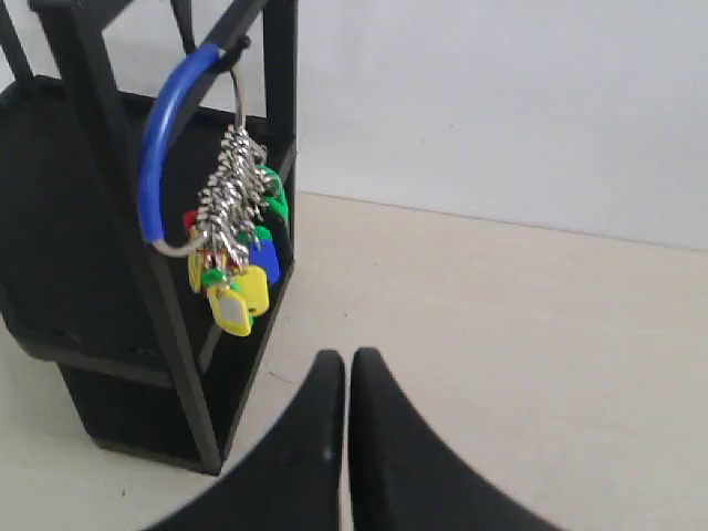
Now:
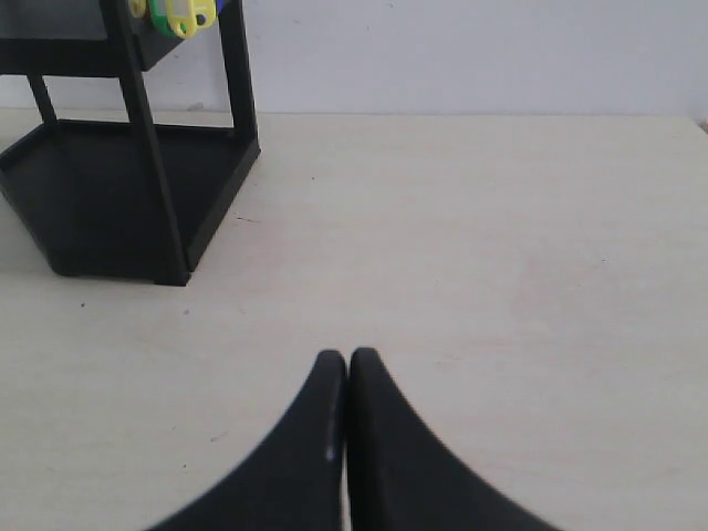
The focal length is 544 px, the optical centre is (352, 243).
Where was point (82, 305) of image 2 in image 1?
[122, 494]
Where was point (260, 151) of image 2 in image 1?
[295, 261]
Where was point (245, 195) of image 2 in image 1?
[277, 335]
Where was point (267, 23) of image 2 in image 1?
[315, 121]
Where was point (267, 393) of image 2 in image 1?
out of view
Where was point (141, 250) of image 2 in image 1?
[177, 434]
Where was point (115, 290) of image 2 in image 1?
[152, 475]
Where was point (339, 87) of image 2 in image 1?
[381, 184]
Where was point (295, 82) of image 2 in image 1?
[337, 172]
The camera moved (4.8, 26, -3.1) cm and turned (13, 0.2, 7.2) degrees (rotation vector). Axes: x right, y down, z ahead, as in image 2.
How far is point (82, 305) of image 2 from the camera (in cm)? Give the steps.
In image 1: (122, 494)
Lens distortion: small
Without the rotation = (122, 494) rotated by (-13, -0.2, -7.2) degrees = (131, 698)
Disparity in y = 698 - 305 = 393 px
Pixels from centre = 698 - 243 = 455 px
Depth = (focal length * move down - pixels from centre * move ahead) / disparity = (544 * 26 - 455 * (-3.1)) / 393 = (14144 - (-1410.5)) / 393 = 15554.5 / 393 = 39.6 cm
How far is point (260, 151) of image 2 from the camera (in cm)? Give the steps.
In image 1: (295, 261)
Lens distortion: small
Without the rotation = (295, 261) rotated by (-13, -0.2, -7.2) degrees = (302, 395)
Disparity in y = 395 - 151 = 244 px
Pixels from centre = 395 - 243 = 152 px
Depth = (focal length * move down - pixels from centre * move ahead) / disparity = (544 * 26 - 152 * (-3.1)) / 244 = (14144 - (-471.2)) / 244 = 14615.2 / 244 = 59.9 cm
